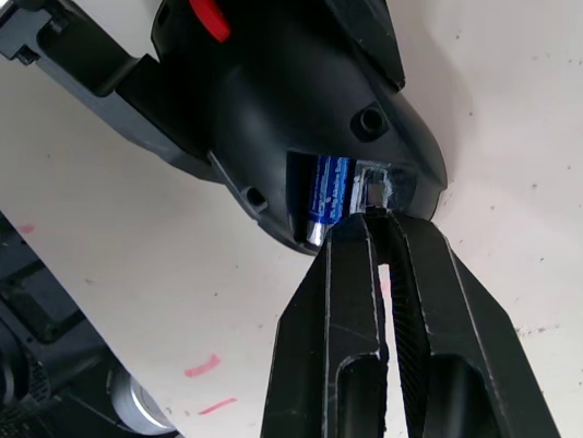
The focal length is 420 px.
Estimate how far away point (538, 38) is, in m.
0.121
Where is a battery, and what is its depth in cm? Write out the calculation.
Pixel: (328, 194)
Edges: (310, 199), (344, 203)
Span in pixels = √((344 - 310)² + (203 - 199)²) = 34 px
True span ≈ 1.1 cm
Distance from the camera = focal length · true span / span in pixels = 420 · 1.1 / 34 = 13.6 cm
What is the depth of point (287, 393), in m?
0.056
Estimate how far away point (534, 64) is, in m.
0.123
